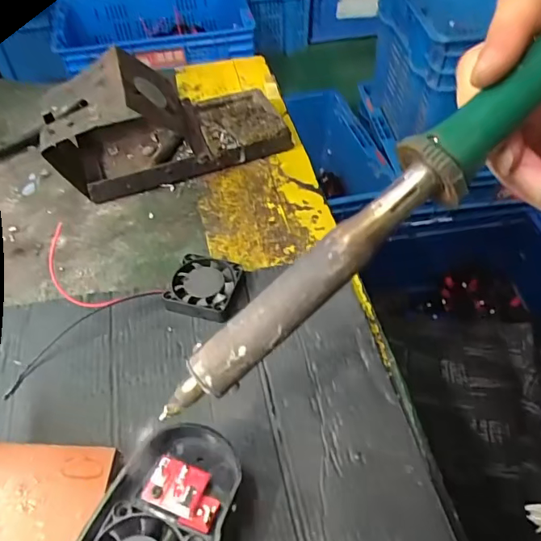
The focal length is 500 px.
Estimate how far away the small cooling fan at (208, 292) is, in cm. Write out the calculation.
Edge pixels: (173, 274), (237, 292)
Actual size ≈ 4.1 cm
Apparent size = √((237 - 173)² + (292 - 274)²) = 66 px
Depth = focal length · actual size / apparent size = 500 · 4.1 / 66 = 31.1 cm
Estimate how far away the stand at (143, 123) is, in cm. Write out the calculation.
Edge pixels: (39, 151), (262, 92)
Actual size ≈ 17.3 cm
Apparent size = √((262 - 39)² + (151 - 92)²) = 231 px
Depth = focal length · actual size / apparent size = 500 · 17.3 / 231 = 37.4 cm
